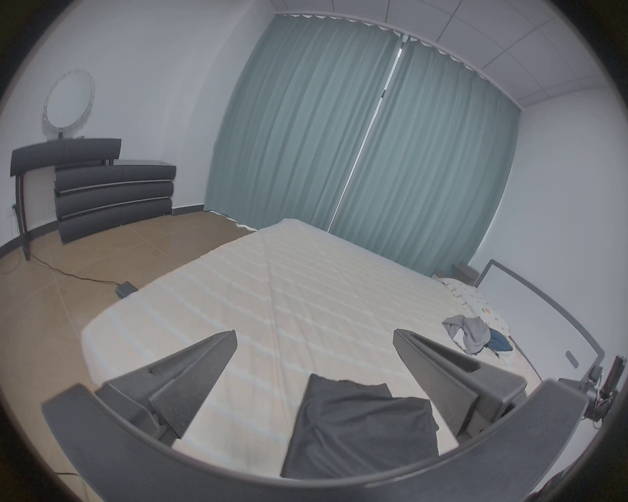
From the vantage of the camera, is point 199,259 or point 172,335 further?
point 199,259

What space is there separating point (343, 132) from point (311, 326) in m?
1.679

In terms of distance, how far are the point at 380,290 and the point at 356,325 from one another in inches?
13.81

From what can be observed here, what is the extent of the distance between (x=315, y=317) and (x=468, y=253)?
6.768ft

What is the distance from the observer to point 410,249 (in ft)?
5.352

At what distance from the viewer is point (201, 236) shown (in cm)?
142.0

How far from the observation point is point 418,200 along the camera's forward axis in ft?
4.819

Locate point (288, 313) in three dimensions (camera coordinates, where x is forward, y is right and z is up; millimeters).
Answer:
(461, -67, -176)

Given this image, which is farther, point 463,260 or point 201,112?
point 463,260

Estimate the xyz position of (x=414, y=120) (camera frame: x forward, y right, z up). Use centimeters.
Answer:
(122.6, 98.9, 126.6)

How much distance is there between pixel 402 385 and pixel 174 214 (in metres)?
2.274

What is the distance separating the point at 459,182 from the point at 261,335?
207.8 cm

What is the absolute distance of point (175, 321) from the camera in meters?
0.293

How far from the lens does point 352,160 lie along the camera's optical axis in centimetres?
148.3

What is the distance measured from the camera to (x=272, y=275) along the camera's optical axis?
23.68 inches

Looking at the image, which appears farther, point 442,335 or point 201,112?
point 201,112

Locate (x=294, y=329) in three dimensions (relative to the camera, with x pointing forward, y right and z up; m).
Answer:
(0.415, -0.047, -0.203)

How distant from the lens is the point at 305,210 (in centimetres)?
171.7

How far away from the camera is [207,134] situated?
1.477 meters

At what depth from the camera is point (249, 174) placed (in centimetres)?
171.4

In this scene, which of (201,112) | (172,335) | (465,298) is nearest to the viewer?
(172,335)

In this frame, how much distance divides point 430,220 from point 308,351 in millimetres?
1746

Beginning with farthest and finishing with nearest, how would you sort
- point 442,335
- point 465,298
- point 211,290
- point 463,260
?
point 463,260 → point 465,298 → point 442,335 → point 211,290
